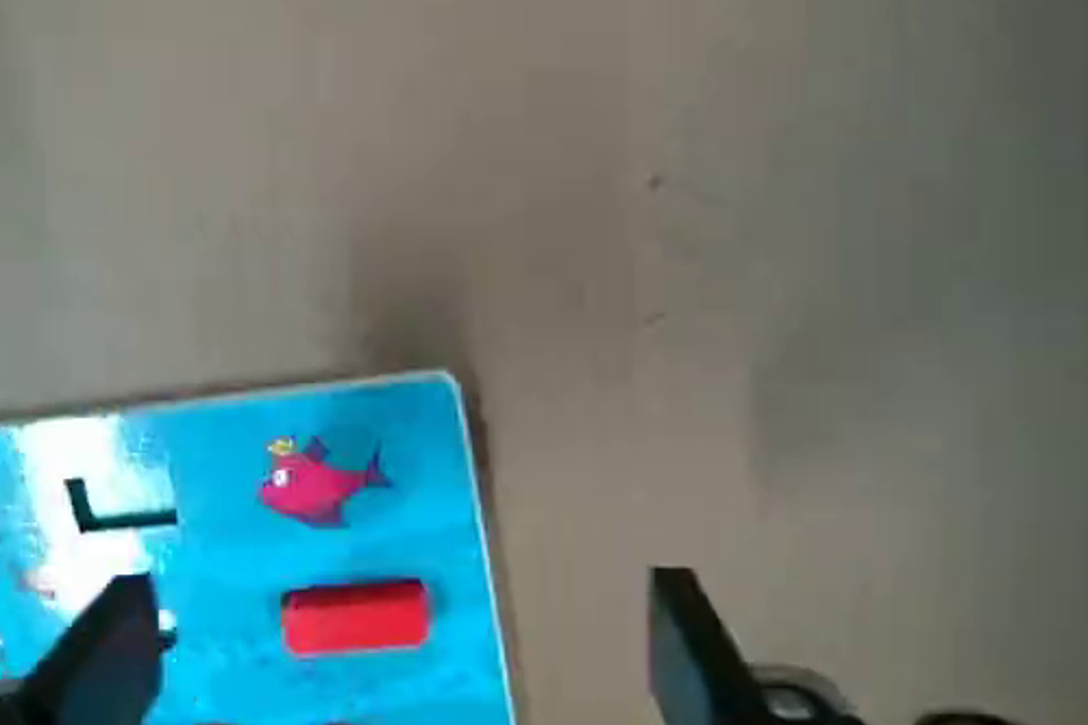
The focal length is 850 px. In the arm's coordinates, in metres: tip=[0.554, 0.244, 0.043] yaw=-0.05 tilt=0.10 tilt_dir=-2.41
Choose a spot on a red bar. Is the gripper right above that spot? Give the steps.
Red bar: pixel (353, 615)
Going straight down, the gripper lands at: (428, 505)
Error right in the image ~ -0.016 m
Error up in the image ~ -0.024 m
Image right, in the arm's axes = (cos(yaw), sin(yaw)) = (cos(-0.05), sin(-0.05)) = (0.999, -0.050)
Image up, in the arm's axes = (-sin(yaw), cos(yaw)) = (0.050, 0.999)
Move = error right * image right + error up * image up = -0.016 * (0.999, -0.050) + (-0.024) * (0.050, 0.999) = (-0.017, -0.023) m
Goal = tip + move = (0.554, 0.244) + (-0.017, -0.023) = (0.537, 0.221) m
Length of the move = sqrt((-0.017)**2 + (-0.023)**2) = 0.029 m
Lined up (within 0.02 m)? 0.029 >= 0.02, so no
